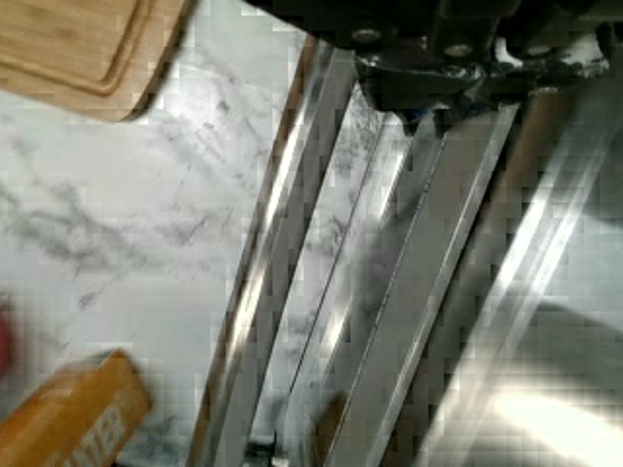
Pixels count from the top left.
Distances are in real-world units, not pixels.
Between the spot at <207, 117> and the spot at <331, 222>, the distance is 4 in.
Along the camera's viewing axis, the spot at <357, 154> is 15 in out.
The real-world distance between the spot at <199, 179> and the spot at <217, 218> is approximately 1 in.
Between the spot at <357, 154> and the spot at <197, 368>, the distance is 7 in.
